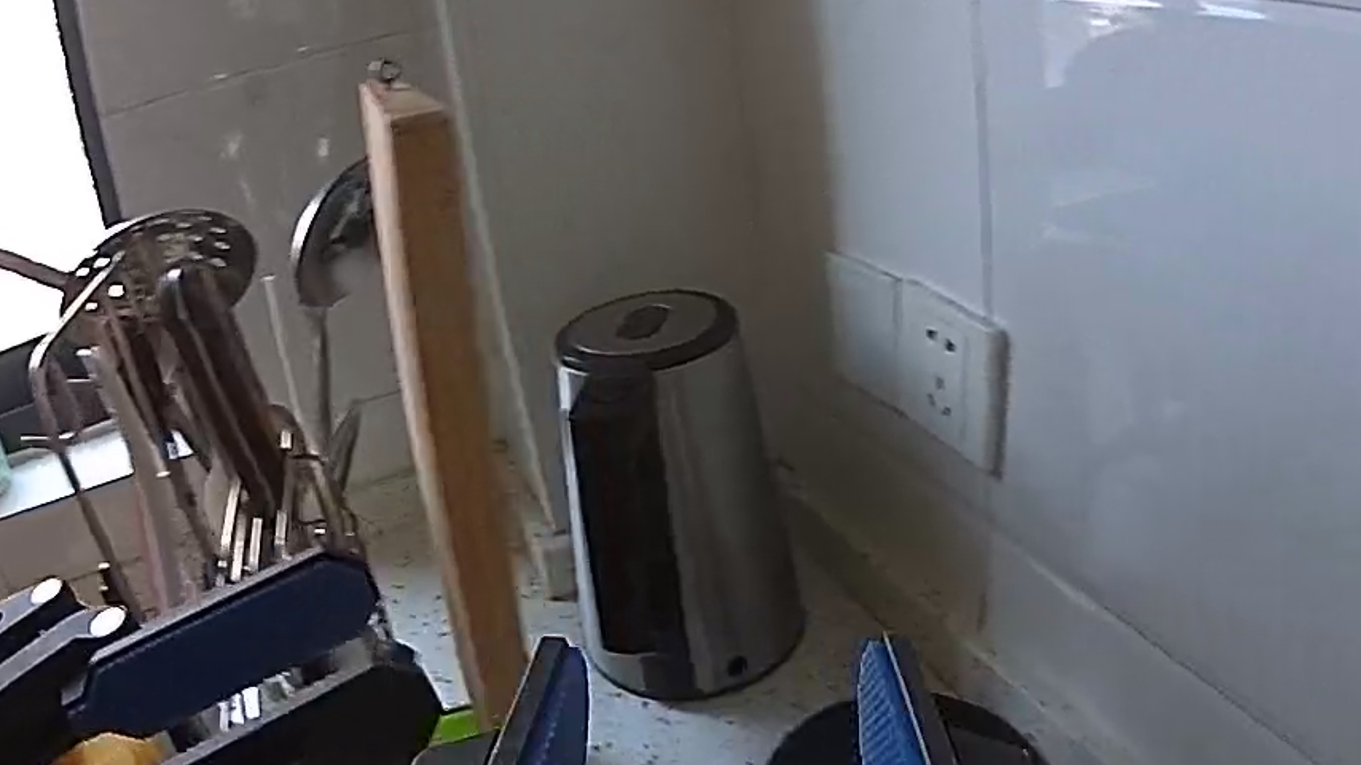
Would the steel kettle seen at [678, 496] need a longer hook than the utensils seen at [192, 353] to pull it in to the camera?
yes
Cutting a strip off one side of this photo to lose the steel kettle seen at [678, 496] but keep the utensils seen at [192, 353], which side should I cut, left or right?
right
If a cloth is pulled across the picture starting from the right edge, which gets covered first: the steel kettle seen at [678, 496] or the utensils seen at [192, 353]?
the steel kettle
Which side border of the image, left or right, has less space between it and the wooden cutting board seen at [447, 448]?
left
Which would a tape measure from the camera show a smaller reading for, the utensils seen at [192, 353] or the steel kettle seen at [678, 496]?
the utensils
